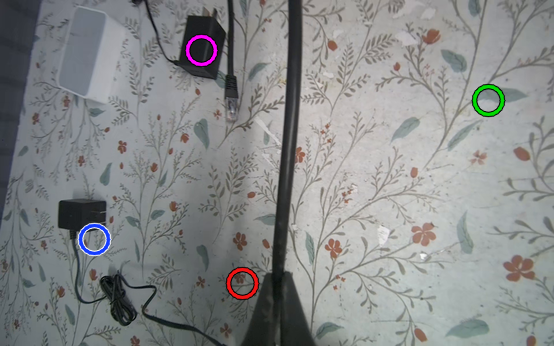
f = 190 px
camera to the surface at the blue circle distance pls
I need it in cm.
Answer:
Looks like 27.1 cm.
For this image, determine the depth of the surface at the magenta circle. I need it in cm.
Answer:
The depth is 19.5 cm.
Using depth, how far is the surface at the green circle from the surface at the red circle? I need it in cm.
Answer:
approx 26.6 cm
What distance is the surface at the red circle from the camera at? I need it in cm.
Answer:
About 20.7 cm from the camera.
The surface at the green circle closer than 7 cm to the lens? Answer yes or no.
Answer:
no
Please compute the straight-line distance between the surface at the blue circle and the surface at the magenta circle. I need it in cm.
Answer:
About 28.0 cm, straight-line.
